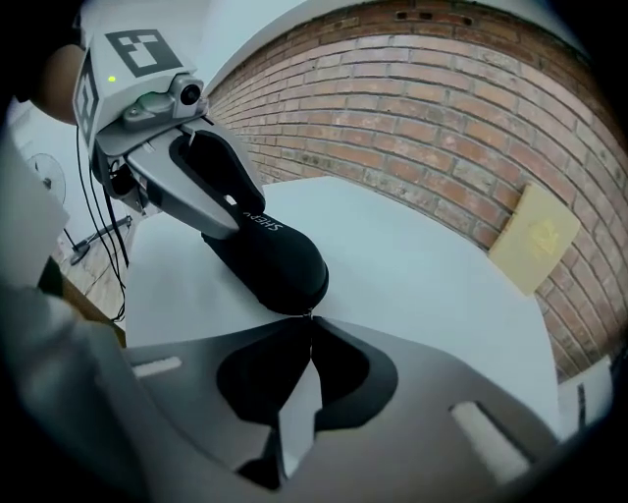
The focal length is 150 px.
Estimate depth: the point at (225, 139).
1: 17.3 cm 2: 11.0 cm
2

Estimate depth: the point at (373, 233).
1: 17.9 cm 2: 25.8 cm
2

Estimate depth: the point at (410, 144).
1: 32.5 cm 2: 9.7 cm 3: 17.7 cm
1

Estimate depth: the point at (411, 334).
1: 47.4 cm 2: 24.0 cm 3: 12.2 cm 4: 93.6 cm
3

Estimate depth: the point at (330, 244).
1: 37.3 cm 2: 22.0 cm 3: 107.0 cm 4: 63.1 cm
2

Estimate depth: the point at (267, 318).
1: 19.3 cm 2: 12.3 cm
2

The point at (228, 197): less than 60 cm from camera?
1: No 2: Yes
2

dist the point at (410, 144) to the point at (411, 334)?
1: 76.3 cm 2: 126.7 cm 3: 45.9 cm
3

